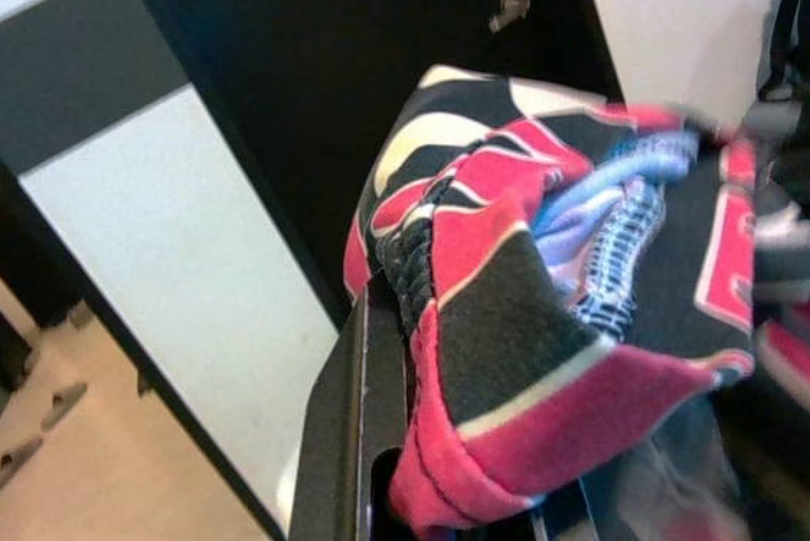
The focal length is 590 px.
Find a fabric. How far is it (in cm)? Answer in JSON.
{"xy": [531, 396], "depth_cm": 5.9}
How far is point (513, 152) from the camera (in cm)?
8.6
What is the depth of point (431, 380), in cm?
6.3
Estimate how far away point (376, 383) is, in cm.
7.0
